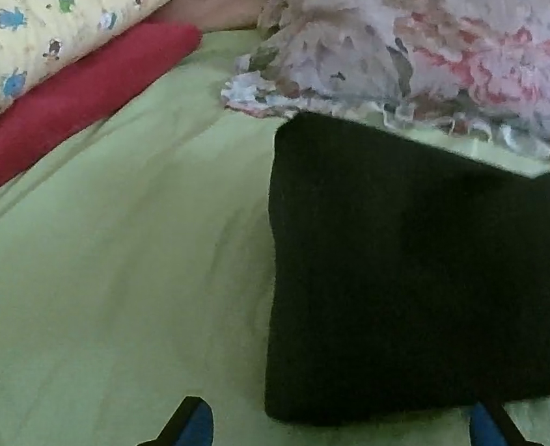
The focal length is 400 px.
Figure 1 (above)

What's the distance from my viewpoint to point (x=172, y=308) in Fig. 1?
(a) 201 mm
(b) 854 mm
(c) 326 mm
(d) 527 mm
a
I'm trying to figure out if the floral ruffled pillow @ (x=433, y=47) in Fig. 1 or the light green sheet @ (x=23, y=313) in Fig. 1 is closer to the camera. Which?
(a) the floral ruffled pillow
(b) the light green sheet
b
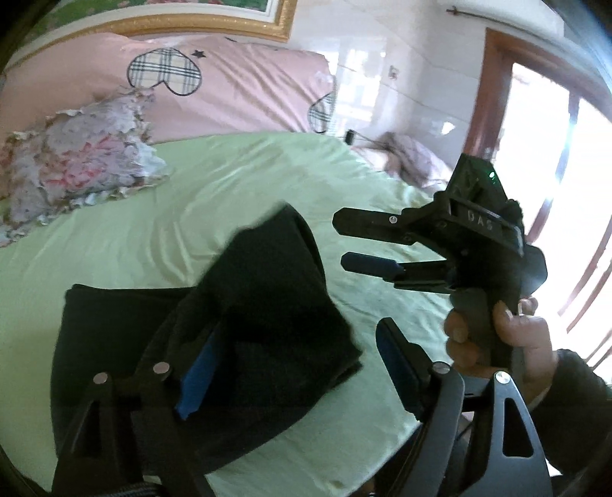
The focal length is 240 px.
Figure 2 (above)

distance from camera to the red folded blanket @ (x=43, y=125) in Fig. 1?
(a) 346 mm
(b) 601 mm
a
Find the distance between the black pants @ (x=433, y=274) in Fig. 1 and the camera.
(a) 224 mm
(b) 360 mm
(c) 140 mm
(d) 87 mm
c
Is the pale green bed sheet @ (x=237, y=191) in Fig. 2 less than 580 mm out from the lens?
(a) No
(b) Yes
b
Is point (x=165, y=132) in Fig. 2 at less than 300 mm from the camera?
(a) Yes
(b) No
b
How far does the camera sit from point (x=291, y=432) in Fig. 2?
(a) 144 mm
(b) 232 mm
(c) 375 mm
a
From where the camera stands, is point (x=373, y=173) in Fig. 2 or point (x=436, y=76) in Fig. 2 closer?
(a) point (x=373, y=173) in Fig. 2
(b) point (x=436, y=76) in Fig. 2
a
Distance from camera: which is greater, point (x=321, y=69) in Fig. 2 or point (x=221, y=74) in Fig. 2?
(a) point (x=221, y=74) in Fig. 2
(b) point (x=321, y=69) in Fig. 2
b
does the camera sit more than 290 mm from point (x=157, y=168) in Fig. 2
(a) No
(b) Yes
b
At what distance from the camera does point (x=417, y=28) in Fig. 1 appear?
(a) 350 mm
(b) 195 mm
a
